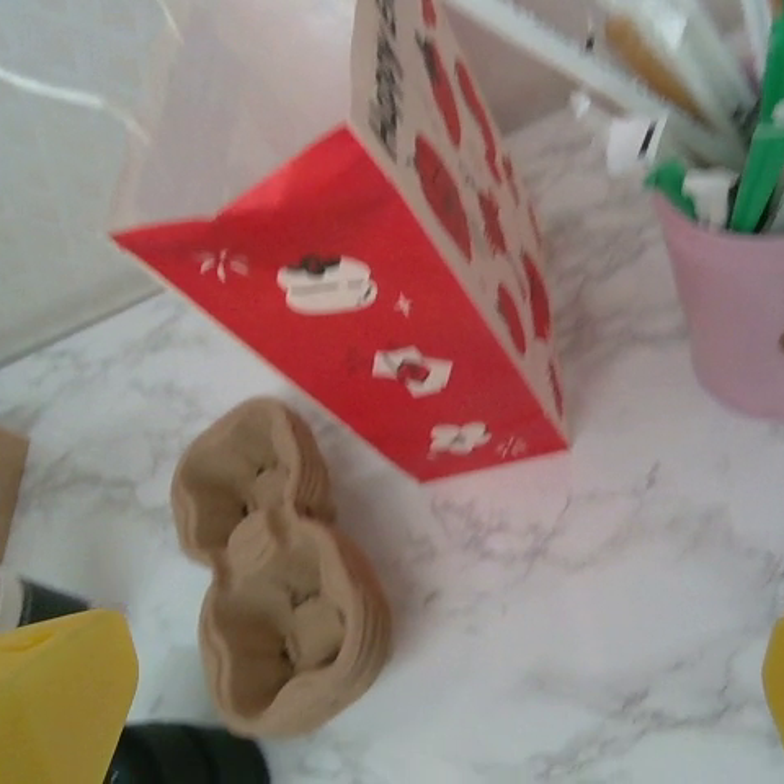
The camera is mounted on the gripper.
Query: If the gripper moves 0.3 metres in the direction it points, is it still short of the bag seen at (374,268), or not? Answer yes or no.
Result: No
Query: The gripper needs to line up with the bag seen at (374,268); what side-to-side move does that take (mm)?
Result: My estimate is 31 millimetres to the left.
